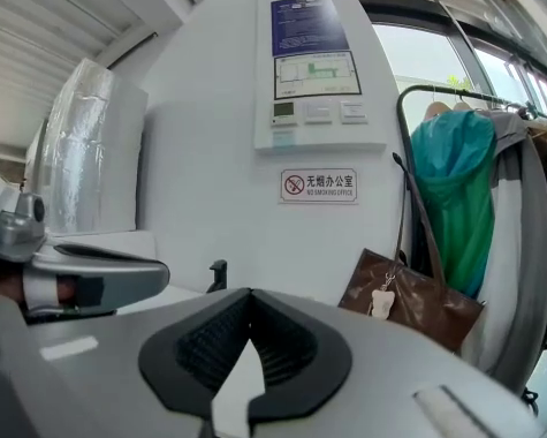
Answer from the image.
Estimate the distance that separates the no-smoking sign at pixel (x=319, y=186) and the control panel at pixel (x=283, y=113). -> 0.262 m
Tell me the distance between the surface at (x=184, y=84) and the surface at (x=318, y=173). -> 0.755 m
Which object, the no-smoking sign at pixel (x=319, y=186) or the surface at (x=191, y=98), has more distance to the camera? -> the surface at (x=191, y=98)
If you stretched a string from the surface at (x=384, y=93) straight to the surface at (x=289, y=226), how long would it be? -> 0.537 m
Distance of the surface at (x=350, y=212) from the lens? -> 0.522 m
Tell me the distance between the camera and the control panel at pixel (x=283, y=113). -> 0.507 m
